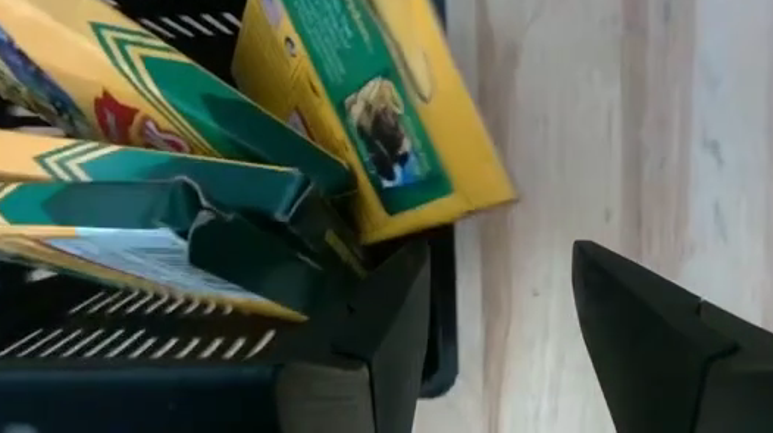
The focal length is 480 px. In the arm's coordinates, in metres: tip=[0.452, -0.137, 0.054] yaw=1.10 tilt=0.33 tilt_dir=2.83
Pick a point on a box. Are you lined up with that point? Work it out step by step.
Box: pixel (74, 60)
Spot straight below the gripper: (494, 224)
Gap right in the picture ≈ -0.085 m
Gap up in the picture ≈ 0.043 m
Picture right, in the arm's axes = (cos(yaw), sin(yaw)) = (cos(1.10), sin(1.10)) = (0.454, 0.891)
Picture up, in the arm's axes = (-sin(yaw), cos(yaw)) = (-0.891, 0.454)
Move = gap right · picture right + gap up · picture up = -0.085 · (0.454, 0.891) + 0.043 · (-0.891, 0.454) = (-0.077, -0.056) m
Target = tip + move = (0.452, -0.137) + (-0.077, -0.056) = (0.375, -0.193) m
Distance to move = √((-0.077)² + (-0.056)²) = 0.095 m
Lined up (within 0.02 m)? 0.095 ≥ 0.02, so no
